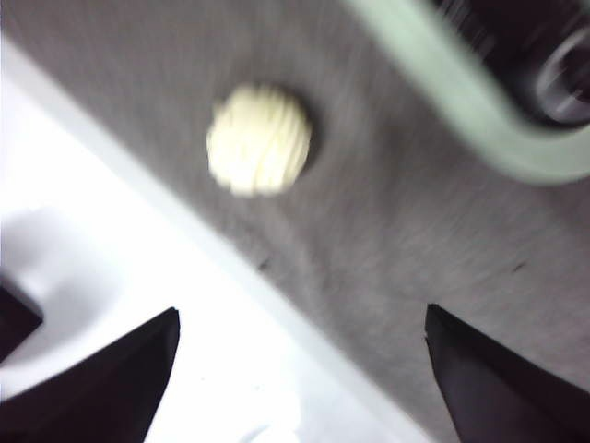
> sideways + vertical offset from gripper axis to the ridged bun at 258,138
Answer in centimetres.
left 2.3 centimetres / up 3.5 centimetres
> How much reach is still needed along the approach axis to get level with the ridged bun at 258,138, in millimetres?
around 106 millimetres
